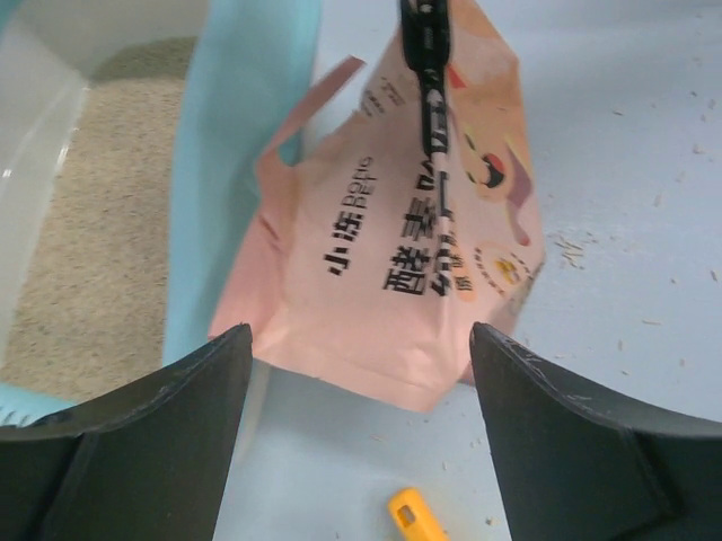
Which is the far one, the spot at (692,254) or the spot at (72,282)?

The spot at (72,282)

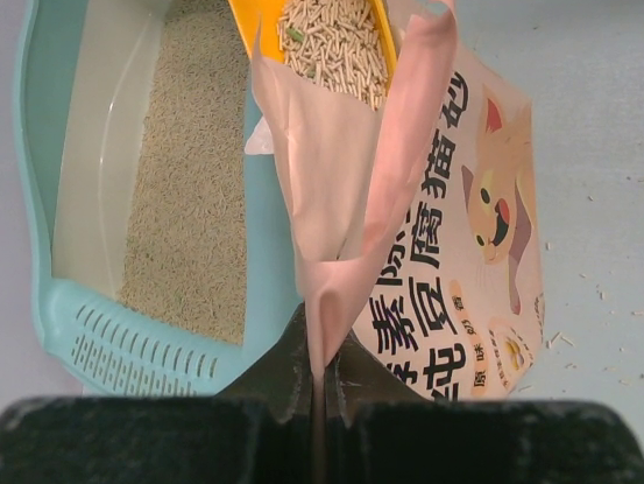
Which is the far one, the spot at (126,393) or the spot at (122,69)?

The spot at (122,69)

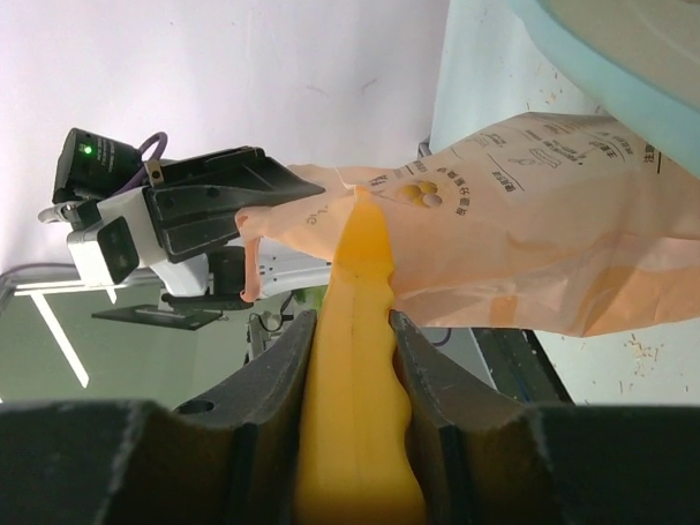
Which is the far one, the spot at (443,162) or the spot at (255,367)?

The spot at (443,162)

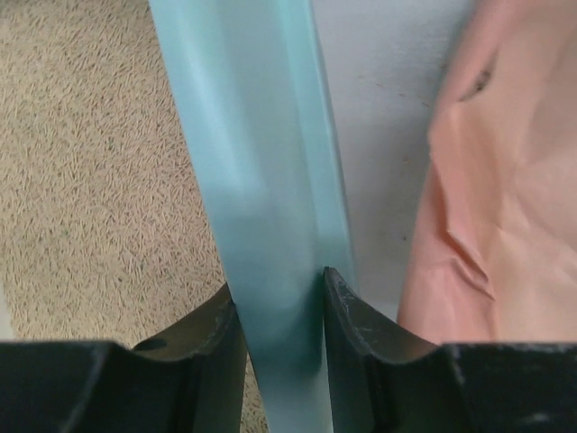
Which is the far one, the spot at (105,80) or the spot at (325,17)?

The spot at (105,80)

